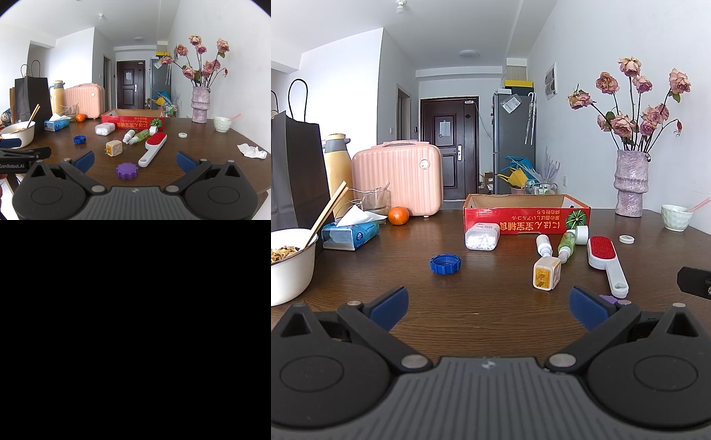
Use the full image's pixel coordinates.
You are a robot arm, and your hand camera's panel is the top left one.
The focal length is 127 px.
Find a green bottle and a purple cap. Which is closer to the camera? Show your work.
Green bottle: at (140, 135), depth ≈ 48.9 cm
Purple cap: at (127, 170), depth ≈ 28.6 cm
Compare the depths: 28.6 < 48.9
Closer to the camera: purple cap
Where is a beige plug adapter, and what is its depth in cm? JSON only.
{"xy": [114, 148], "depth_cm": 37.7}
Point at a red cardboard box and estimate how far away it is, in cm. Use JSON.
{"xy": [133, 121], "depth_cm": 62.5}
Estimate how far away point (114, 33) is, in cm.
304.5
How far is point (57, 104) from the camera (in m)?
0.841
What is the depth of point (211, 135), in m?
0.530
